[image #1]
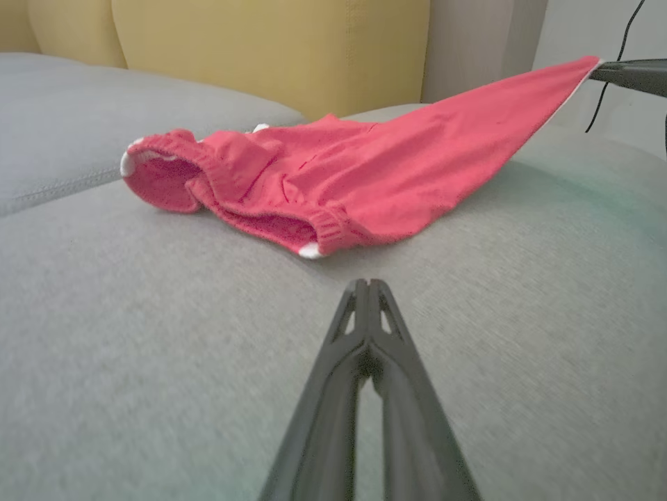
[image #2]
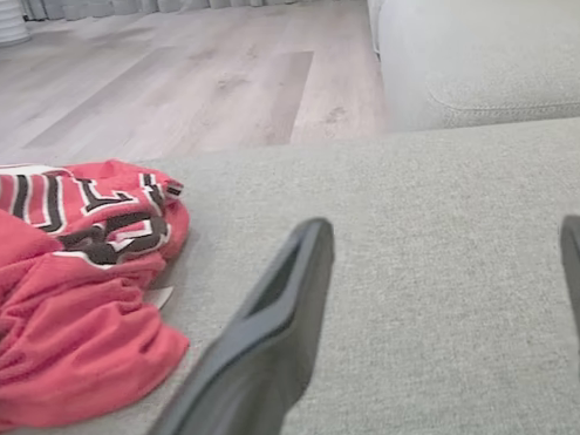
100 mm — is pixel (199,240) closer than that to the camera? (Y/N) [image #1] N
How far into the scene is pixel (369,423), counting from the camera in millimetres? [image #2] 216 mm
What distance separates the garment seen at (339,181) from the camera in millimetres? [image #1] 257 mm
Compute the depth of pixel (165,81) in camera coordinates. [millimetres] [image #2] 2261 mm
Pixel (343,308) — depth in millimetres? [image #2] 272 mm
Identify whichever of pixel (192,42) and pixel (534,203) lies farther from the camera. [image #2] Pixel (192,42)
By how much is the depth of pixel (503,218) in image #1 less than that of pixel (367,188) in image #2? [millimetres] 115 mm
